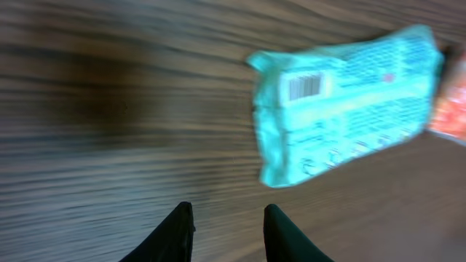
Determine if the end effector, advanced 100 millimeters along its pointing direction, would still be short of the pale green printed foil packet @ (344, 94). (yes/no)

no

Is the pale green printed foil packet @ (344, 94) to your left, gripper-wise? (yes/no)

no

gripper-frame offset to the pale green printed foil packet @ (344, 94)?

right: 65 millimeters, up: 33 millimeters and forward: 60 millimeters

